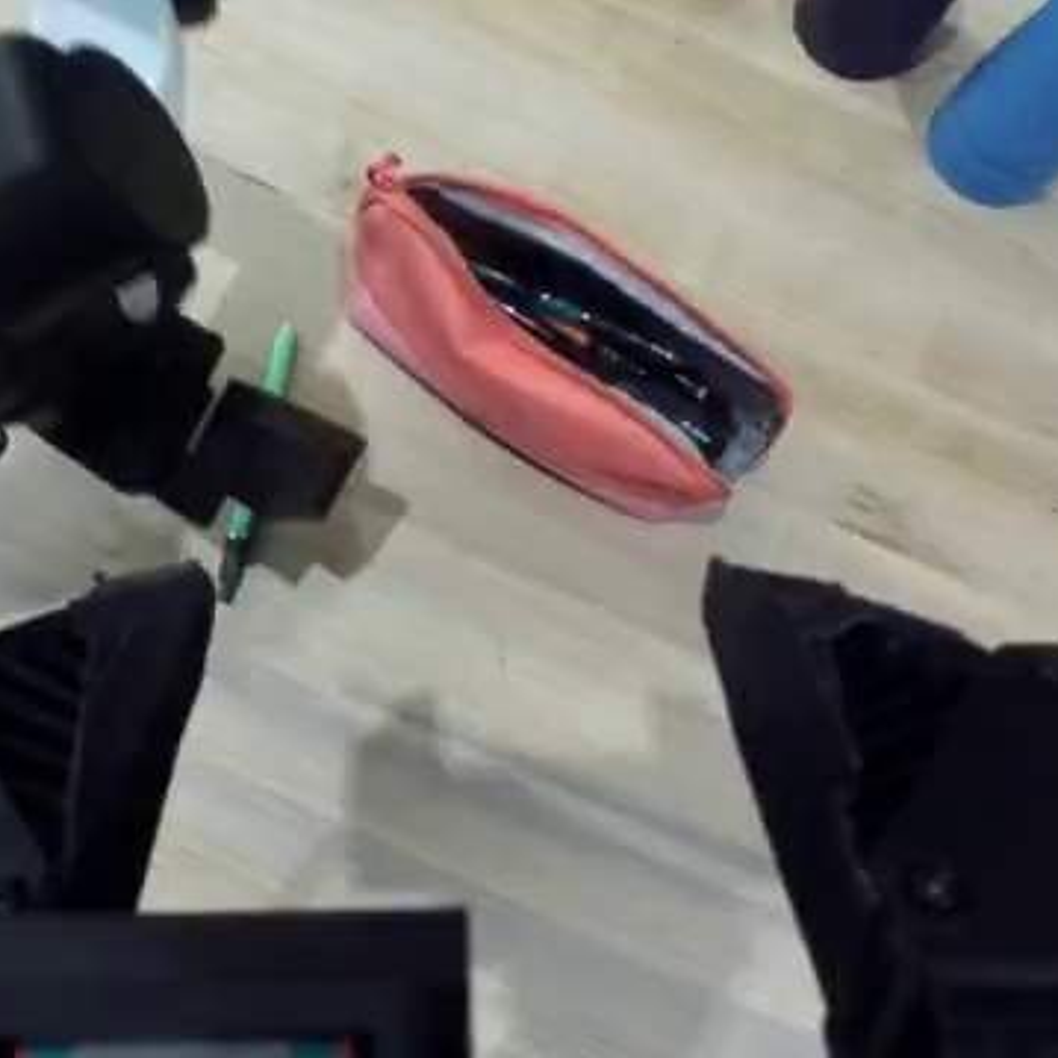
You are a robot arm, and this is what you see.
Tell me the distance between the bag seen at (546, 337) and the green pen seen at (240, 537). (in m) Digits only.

0.179

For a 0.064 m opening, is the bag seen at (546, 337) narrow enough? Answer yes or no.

no

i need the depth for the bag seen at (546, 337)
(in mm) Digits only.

509

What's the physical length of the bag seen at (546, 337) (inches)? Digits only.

8.9

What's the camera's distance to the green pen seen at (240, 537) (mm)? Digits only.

534

